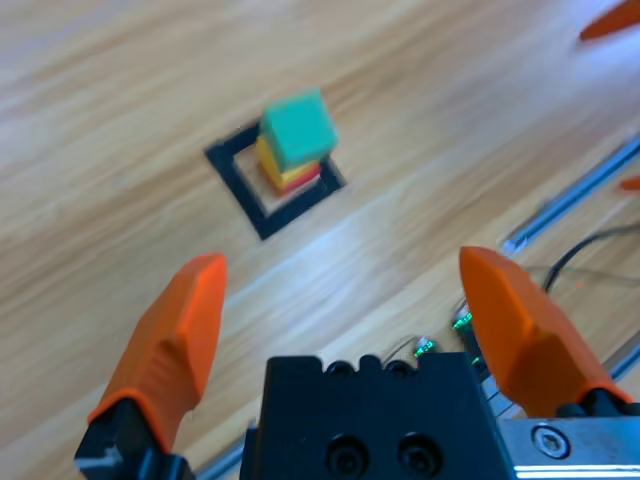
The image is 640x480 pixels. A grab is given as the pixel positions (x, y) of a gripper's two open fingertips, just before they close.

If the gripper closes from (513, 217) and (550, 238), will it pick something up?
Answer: Yes

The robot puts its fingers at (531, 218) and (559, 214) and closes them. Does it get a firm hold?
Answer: No

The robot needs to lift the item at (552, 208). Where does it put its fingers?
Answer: [[537, 202], [554, 230]]

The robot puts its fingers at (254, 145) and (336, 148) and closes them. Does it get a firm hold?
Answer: Yes

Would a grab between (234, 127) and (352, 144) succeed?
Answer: Yes

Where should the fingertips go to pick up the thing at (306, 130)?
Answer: [[259, 173], [329, 110]]

